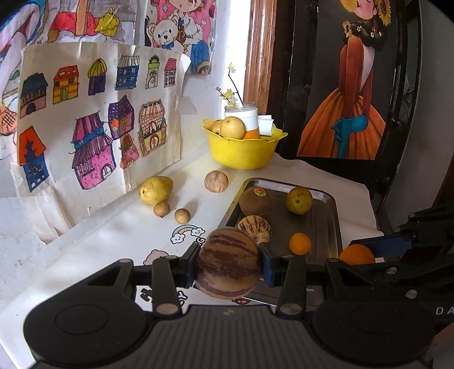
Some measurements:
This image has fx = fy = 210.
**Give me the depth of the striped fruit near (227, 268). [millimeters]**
116 millimeters.

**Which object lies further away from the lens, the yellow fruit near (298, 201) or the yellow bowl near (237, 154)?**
The yellow bowl.

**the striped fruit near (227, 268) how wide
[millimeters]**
39 millimeters.

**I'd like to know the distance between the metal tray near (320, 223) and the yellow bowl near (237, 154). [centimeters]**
24 centimeters.

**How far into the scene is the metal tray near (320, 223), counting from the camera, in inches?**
15 inches.

